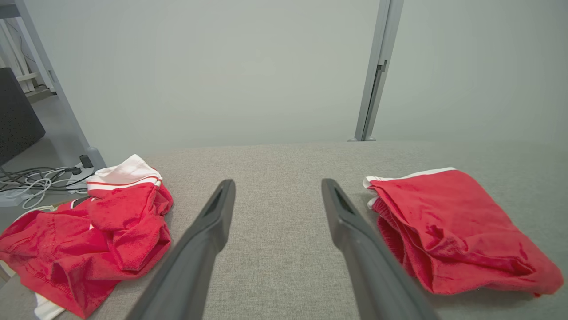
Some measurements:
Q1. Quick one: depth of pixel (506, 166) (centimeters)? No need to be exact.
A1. 40 centimeters

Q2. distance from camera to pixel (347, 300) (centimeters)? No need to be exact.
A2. 21 centimeters

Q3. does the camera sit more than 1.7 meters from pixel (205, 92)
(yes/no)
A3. no

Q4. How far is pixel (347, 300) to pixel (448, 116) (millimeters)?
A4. 852 millimeters

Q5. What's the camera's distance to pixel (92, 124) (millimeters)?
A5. 728 millimeters

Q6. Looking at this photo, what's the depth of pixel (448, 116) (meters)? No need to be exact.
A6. 0.78 meters

